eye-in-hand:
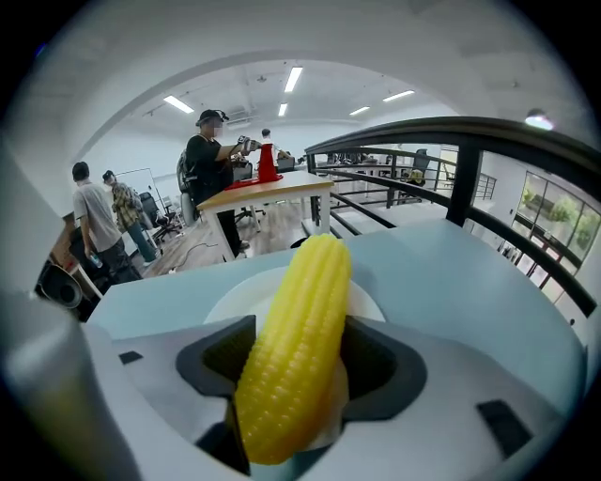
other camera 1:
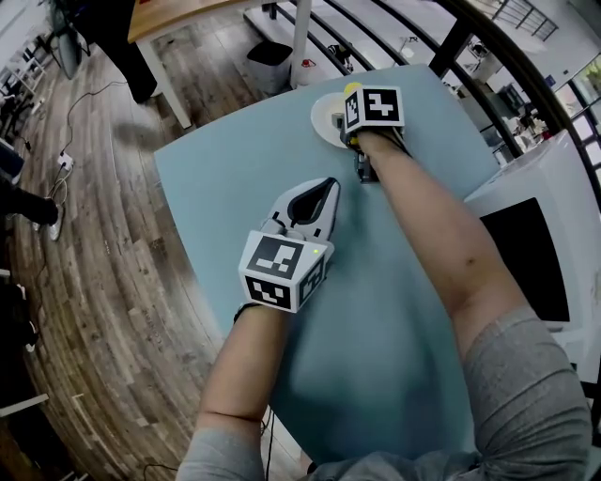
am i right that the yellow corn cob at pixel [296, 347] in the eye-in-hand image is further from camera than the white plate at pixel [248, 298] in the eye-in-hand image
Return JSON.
{"estimate": false}

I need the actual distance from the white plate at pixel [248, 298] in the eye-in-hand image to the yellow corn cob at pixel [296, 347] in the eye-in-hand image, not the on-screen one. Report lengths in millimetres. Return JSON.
{"estimate_mm": 96}

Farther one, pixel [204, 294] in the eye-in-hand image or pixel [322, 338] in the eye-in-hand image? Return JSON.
{"estimate": "pixel [204, 294] in the eye-in-hand image"}

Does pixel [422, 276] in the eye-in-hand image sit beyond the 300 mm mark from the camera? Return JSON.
{"estimate": false}

